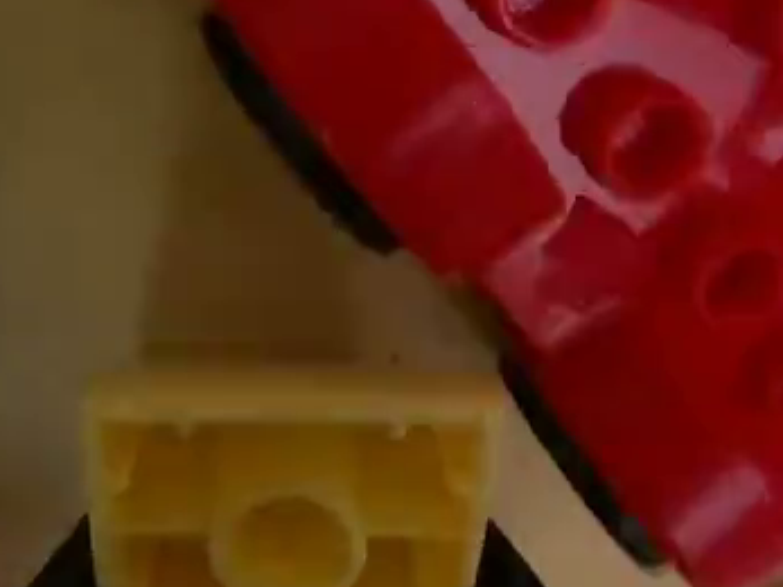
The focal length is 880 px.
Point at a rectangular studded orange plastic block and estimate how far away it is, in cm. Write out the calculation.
Location: (287, 515)
Opposite edges: (98, 568), (474, 568)
Span in the image = 474 − 98 = 376 px
Physical span ≈ 2.9 cm
Depth = focal length × physical span ÷ span in the image = 880 × 2.9 ÷ 376 = 6.8 cm
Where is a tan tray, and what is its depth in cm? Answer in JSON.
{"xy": [102, 217], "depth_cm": 9.6}
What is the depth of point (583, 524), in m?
0.119
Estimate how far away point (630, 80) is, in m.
0.064
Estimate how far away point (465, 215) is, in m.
0.067
